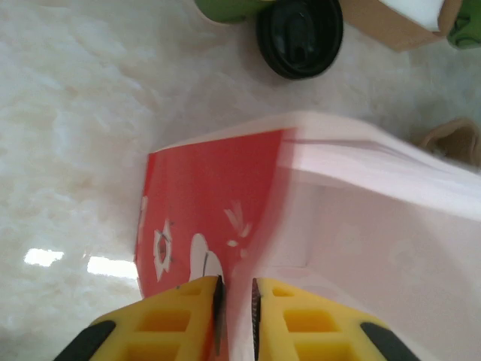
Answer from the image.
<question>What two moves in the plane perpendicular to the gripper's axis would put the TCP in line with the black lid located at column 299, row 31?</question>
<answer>right 6.2 cm, up 7.9 cm</answer>
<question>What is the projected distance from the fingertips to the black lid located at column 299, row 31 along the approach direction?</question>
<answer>26.4 cm</answer>
